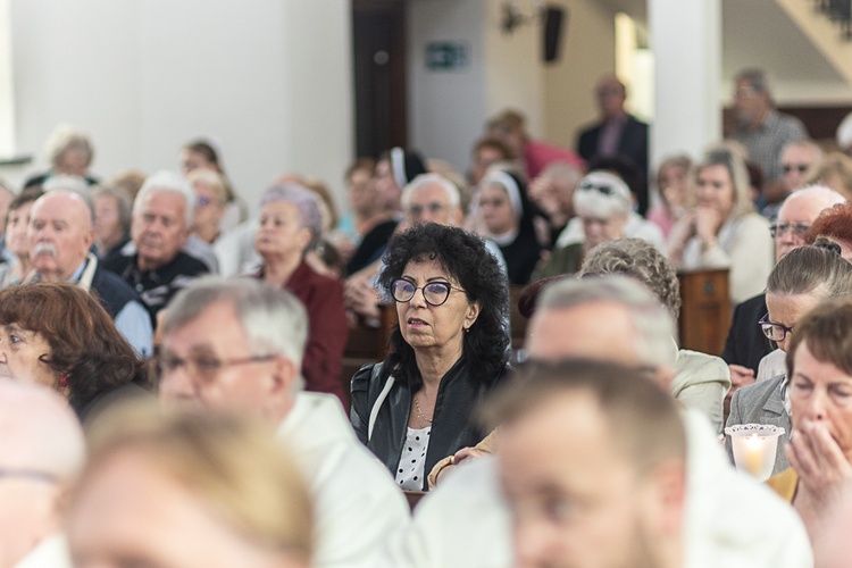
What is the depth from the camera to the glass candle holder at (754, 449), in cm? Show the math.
Opposite edges: (725, 433), (784, 433)
Physical size across the line of sight ≈ 12.3 cm
Size in pixels = 784 - 725 = 59 px
Focal length ≈ 2630 px
Distance = focal length × physical size / size in pixels = 2630 × 12.3 / 59 = 548.3 cm
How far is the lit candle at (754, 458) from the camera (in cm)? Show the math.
Opposite edges: (753, 433), (758, 478)
Physical size across the line of sight ≈ 9.2 cm
Size in pixels = √((758 - 753)² + (478 - 433)²) = 45 px
Distance = focal length × physical size / size in pixels = 2630 × 9.2 / 45 = 537.7 cm
